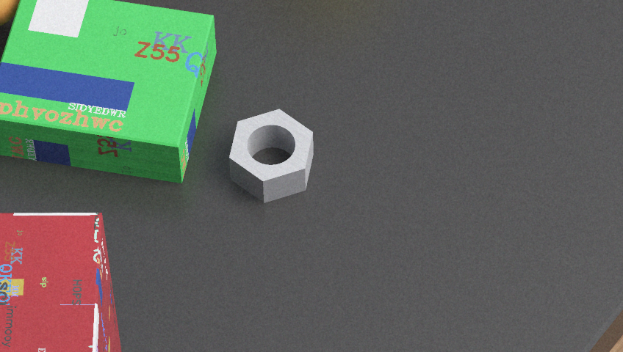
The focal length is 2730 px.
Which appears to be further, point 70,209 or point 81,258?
point 70,209

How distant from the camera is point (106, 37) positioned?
1.155 metres

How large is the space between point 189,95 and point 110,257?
0.075m

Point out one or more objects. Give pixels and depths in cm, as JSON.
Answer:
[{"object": "nut", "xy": [267, 136], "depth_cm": 115.1}]

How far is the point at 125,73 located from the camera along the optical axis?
114.5 centimetres

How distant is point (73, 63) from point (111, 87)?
0.82 inches

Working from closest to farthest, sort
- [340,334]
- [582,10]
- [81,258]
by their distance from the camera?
[81,258]
[340,334]
[582,10]

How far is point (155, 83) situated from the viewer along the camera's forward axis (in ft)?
3.747

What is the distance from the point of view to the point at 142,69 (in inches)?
45.12

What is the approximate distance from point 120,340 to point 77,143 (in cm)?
8.8

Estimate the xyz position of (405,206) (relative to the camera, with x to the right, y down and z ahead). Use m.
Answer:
(0.039, 0.013, 1.141)

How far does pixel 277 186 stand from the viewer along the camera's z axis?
1.136 m

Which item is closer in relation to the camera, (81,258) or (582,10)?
(81,258)

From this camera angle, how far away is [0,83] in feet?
3.749

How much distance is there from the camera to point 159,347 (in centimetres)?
110.5

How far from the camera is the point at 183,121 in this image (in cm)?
113.1

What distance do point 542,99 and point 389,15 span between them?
0.260 ft

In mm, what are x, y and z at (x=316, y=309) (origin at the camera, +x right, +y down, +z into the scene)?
(2, 55, 1114)
